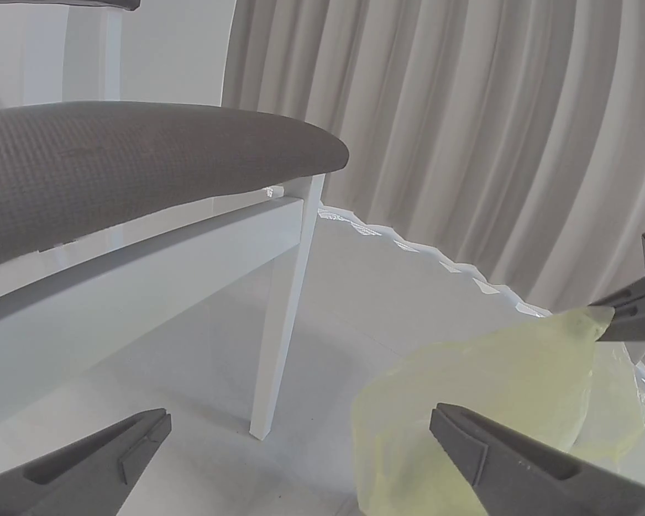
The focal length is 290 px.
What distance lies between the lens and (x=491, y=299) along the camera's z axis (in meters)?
1.073

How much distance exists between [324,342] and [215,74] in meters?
1.859

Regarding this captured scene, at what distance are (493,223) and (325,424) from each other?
42.75 inches

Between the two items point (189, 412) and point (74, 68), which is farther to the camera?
point (74, 68)

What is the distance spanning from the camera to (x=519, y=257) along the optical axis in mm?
1092

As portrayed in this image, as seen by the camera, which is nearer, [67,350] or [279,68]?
[67,350]

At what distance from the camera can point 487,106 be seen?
1035 millimetres

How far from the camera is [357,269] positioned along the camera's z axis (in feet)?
3.404

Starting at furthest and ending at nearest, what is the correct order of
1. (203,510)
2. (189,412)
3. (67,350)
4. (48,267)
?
(48,267), (189,412), (203,510), (67,350)

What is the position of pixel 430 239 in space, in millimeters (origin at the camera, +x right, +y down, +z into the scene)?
(508, -88, 1323)

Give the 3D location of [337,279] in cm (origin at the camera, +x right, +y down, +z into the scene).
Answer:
(5.1, 7.0, 93.7)

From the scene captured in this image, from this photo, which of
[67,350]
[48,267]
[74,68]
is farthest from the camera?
[74,68]

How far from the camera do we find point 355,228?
141.2 centimetres

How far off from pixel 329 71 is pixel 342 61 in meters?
0.088

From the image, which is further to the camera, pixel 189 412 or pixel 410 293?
pixel 410 293

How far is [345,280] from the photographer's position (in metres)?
0.941

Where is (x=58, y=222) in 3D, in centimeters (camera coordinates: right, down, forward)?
(-7.0, -1.1, 5.8)

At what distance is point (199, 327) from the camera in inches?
23.57

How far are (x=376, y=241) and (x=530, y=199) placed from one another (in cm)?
67.4

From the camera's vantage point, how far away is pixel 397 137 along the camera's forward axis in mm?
1239

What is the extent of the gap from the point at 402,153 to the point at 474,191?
364 millimetres

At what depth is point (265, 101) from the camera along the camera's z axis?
1.589m

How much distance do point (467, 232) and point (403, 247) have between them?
30.2cm
